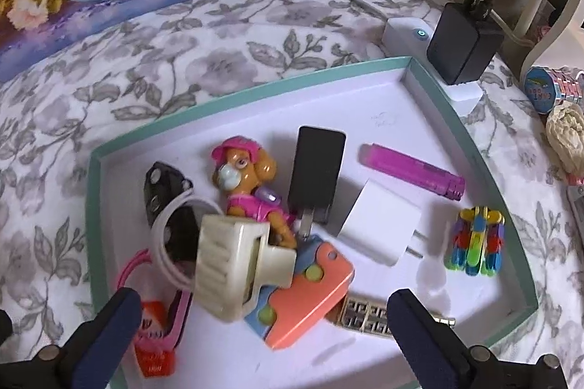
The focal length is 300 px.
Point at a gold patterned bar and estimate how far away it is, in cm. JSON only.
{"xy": [367, 317], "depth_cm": 15.9}
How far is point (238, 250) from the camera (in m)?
0.135
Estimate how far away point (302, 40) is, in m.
0.265
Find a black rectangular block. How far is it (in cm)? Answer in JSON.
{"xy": [317, 167], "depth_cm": 17.2}
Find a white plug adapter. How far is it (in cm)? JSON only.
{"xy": [382, 225], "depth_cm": 16.7}
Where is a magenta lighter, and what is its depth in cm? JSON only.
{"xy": [411, 167], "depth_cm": 19.6}
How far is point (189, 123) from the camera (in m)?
0.227
